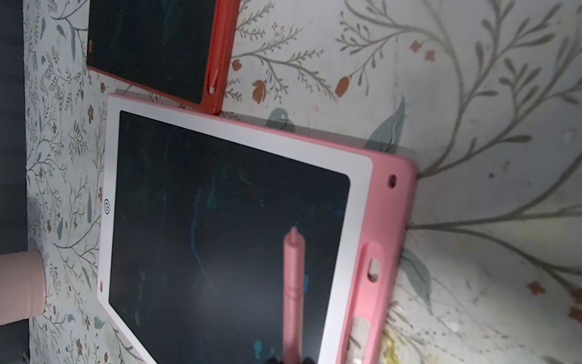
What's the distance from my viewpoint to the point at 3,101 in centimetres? 54.7 cm.
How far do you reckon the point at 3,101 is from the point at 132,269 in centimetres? 46.2 cm.
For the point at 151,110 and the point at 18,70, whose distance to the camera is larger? The point at 18,70.
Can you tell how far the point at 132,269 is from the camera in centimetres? 28.0 cm.
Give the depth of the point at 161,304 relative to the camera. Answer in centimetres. 25.0 cm.
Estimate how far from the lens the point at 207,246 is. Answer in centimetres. 21.0 cm.
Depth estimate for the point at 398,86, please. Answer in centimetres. 12.9 cm.
